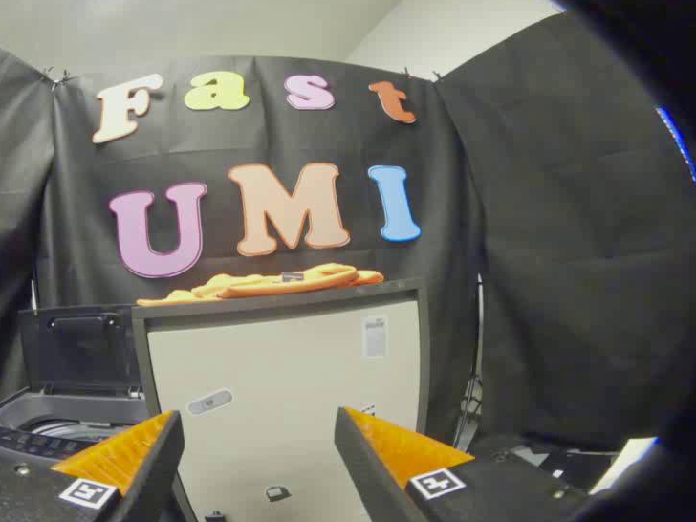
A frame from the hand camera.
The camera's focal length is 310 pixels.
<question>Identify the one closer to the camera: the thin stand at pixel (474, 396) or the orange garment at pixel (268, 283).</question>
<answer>The orange garment</answer>
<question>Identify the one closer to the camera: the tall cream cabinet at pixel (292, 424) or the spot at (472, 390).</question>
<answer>The tall cream cabinet at pixel (292, 424)</answer>
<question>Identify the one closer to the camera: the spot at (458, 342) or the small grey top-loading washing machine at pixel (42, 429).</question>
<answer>The small grey top-loading washing machine at pixel (42, 429)</answer>
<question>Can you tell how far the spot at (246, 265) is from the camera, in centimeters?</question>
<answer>83.4 centimeters</answer>
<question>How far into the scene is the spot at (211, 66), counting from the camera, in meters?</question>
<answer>0.882 meters</answer>
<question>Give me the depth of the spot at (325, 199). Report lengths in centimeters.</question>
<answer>94.5 centimeters</answer>
